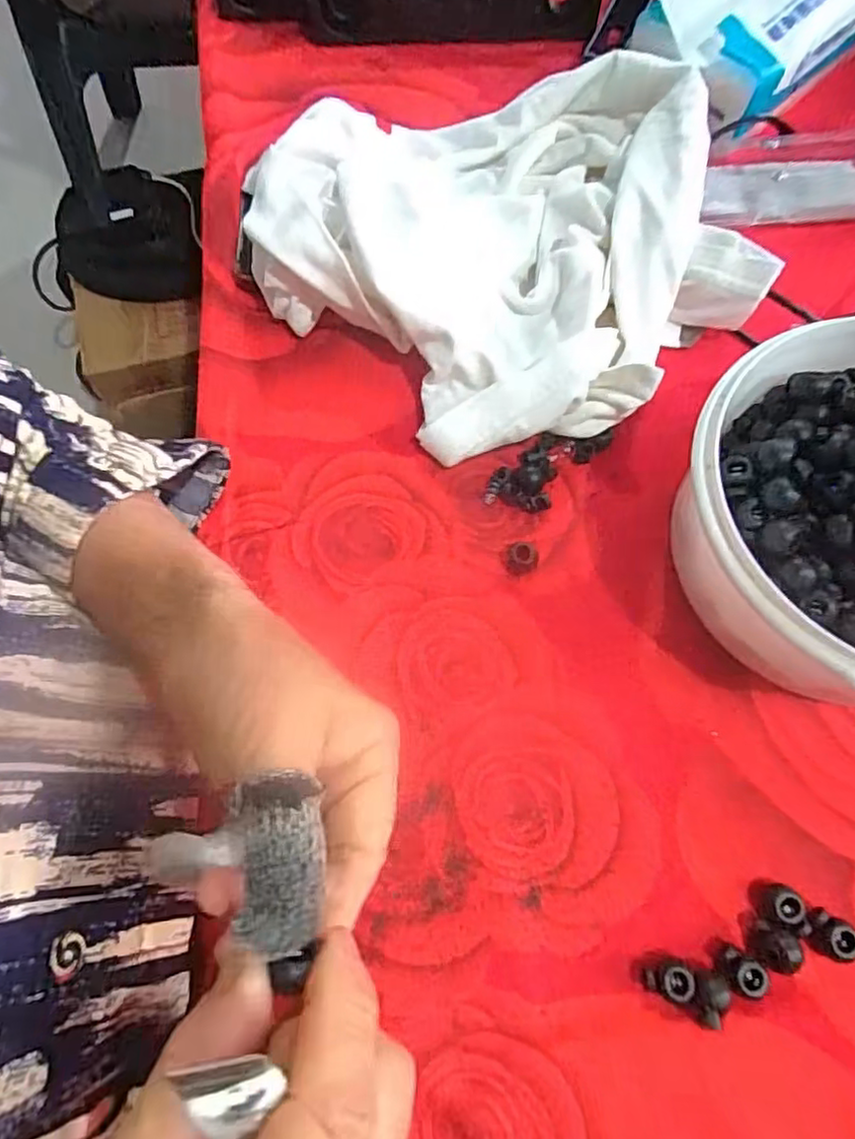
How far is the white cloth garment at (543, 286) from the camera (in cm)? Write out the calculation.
Edge pixels: (285, 325), (738, 233)
Real size: about 25.3 cm
Size in the image = sqrt((738 - 285)^2 + (325 - 233)^2) = 462 px
Focal length: about 640 px
Distance = focal length * real size / size in the image = 640 * 25.3 / 462 = 35.0 cm
